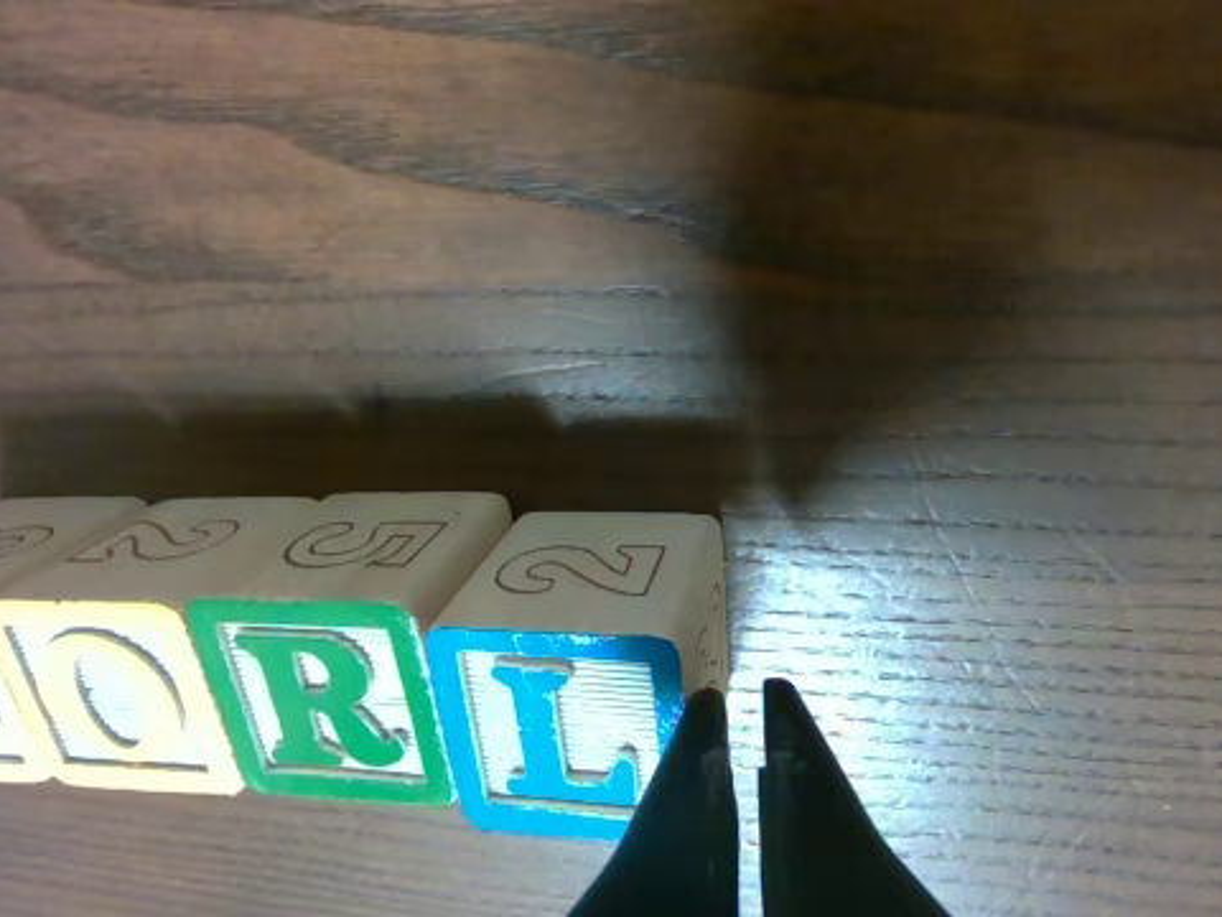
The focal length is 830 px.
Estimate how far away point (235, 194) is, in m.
0.109
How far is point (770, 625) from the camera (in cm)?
12.1
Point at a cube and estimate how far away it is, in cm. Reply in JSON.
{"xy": [576, 645], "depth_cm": 8.9}
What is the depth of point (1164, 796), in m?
0.122
